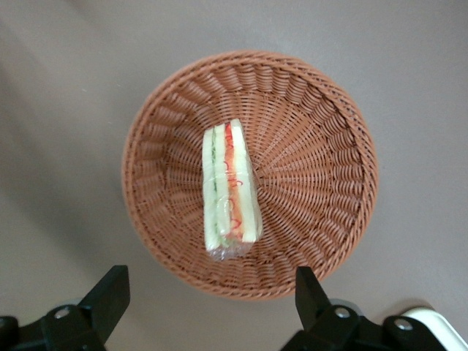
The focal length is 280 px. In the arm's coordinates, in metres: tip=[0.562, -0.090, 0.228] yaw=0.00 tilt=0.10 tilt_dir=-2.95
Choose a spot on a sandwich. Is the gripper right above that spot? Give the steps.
Sandwich: at (229, 191)
Going straight down, the gripper lands at: (233, 212)
Offset right in the image ≈ -0.005 m
Offset up in the image ≈ 0.017 m
Image right, in the arm's axes = (cos(yaw), sin(yaw)) = (cos(0.00), sin(0.00)) = (1.000, 0.000)
Image up, in the arm's axes = (-sin(yaw), cos(yaw)) = (0.000, 1.000)
Move = offset right × image right + offset up × image up = -0.005 × (1.000, 0.000) + 0.017 × (0.000, 1.000) = (-0.005, 0.017) m
Goal = tip + move = (0.562, -0.090) + (-0.005, 0.017) = (0.557, -0.073) m
Distance to move = √((-0.005)² + 0.017²) = 0.018 m
Lined up (within 0.02 m)? 0.018 < 0.02, so yes
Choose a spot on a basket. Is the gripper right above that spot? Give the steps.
Basket: at (322, 153)
Going straight down, the gripper lands at: (233, 212)
Offset right in the image ≈ 0.101 m
Offset up in the image ≈ 0.047 m
Image right, in the arm's axes = (cos(yaw), sin(yaw)) = (cos(0.00), sin(0.00)) = (1.000, 0.000)
Image up, in the arm's axes = (-sin(yaw), cos(yaw)) = (0.000, 1.000)
Move = offset right × image right + offset up × image up = 0.101 × (1.000, 0.000) + 0.047 × (0.000, 1.000) = (0.101, 0.047) m
Goal = tip + move = (0.562, -0.090) + (0.101, 0.047) = (0.663, -0.043) m
Distance to move = √(0.101² + 0.047²) = 0.111 m
Lined up (within 0.02 m)? 0.111 ≥ 0.02, so no
